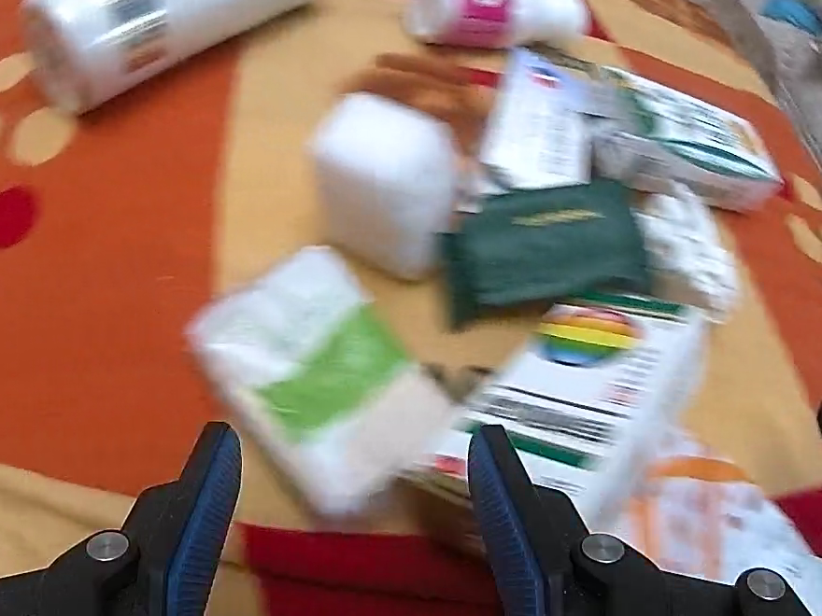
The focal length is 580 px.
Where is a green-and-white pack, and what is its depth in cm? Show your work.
Pixel: (318, 369)
Endpoints: (245, 285), (398, 474)
Size in the image = sqrt((398 - 245)^2 + (474 - 285)^2) = 243 px
Physical size ≈ 8.1 cm
Distance from the camera = focal length * physical size / size in the image = 580 * 8.1 / 243 = 19.3 cm
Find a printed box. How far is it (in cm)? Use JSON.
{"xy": [585, 392], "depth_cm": 16.8}
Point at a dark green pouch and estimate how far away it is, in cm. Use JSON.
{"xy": [547, 247], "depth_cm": 22.2}
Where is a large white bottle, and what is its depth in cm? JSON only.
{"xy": [174, 5], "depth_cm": 25.3}
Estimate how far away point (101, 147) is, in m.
0.257
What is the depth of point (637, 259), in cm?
22.5
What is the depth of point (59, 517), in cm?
16.2
